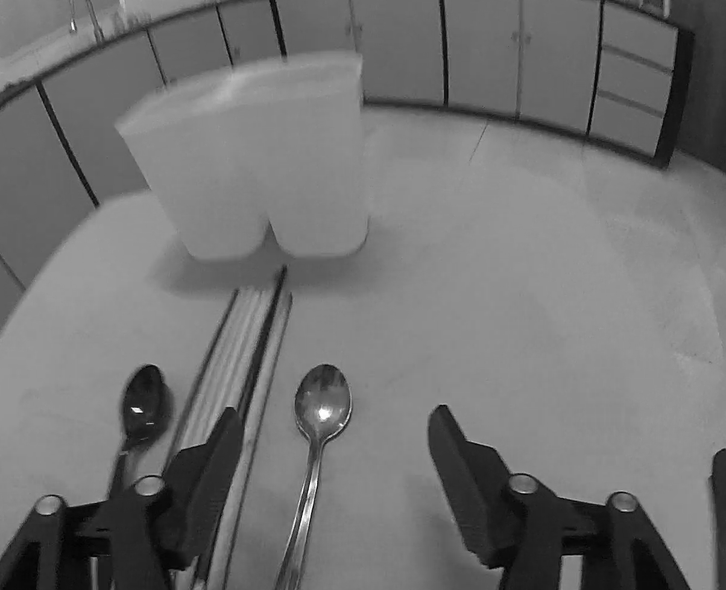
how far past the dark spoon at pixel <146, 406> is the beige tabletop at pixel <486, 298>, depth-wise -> 0.043 metres
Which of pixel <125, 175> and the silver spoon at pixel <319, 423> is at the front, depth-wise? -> the silver spoon at pixel <319, 423>
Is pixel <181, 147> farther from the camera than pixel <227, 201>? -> no
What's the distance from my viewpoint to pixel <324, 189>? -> 0.209 metres
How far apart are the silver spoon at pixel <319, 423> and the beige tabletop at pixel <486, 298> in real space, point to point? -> 0.120 metres
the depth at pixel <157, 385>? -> 0.177 metres
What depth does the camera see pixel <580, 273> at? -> 0.219 metres
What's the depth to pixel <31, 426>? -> 0.168 metres
